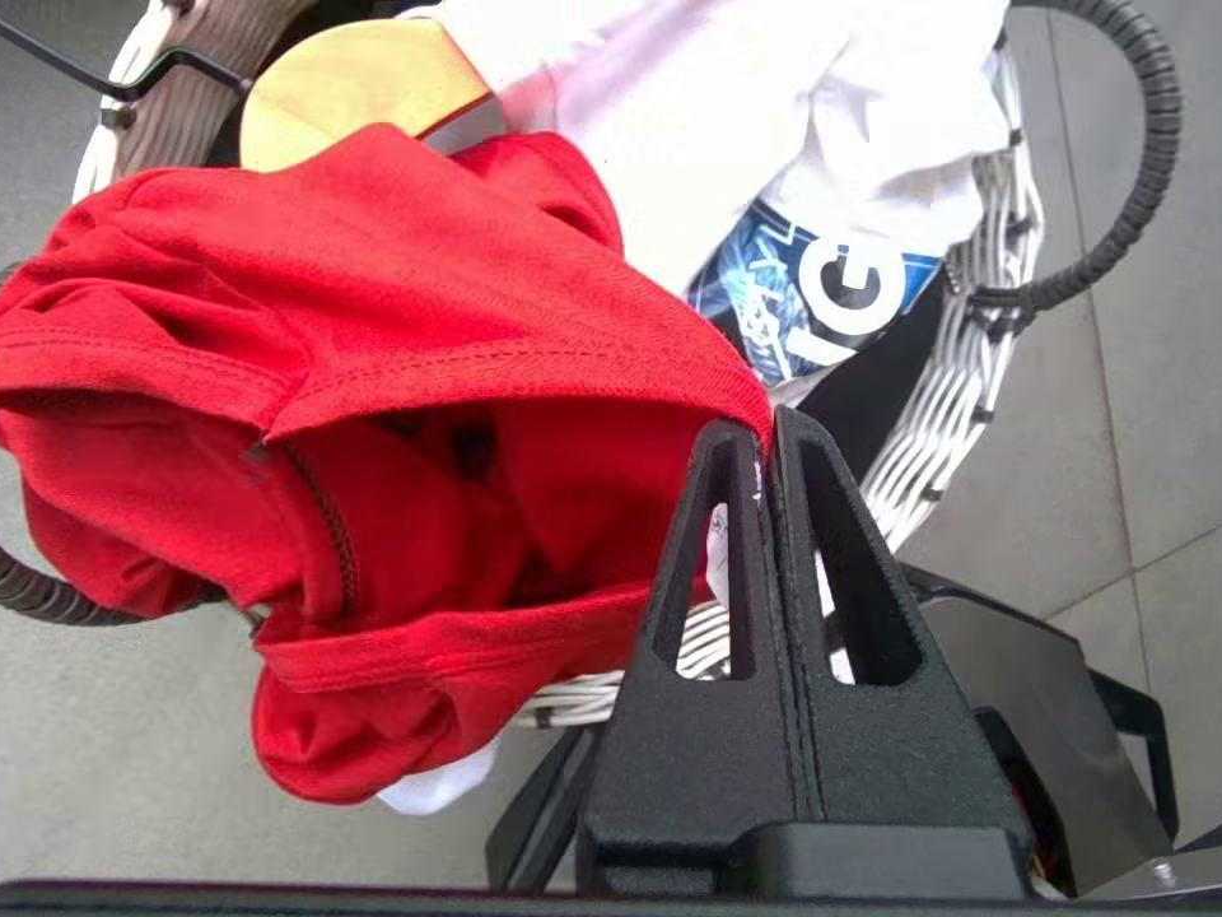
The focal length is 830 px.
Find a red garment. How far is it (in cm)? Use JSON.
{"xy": [344, 390], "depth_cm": 17.1}
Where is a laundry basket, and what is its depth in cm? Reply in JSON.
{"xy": [168, 110], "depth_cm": 28.2}
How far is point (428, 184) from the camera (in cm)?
20.0
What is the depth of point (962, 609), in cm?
55.1
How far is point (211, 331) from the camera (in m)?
0.178
